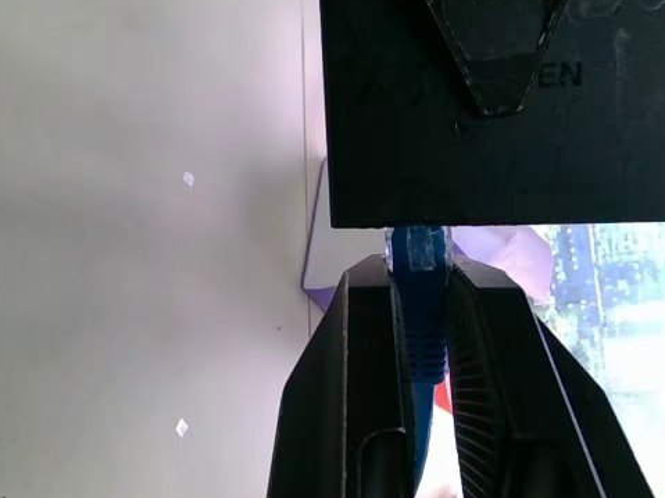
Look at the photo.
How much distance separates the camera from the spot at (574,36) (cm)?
Approximately 7.0 cm.
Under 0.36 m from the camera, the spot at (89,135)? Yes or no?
Yes
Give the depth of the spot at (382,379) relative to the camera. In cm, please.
6.7 cm.
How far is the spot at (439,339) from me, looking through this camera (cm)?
It's 8.9 cm away.
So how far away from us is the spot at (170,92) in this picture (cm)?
It's roughly 22.1 cm from the lens.
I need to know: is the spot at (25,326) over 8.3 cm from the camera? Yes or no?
Yes
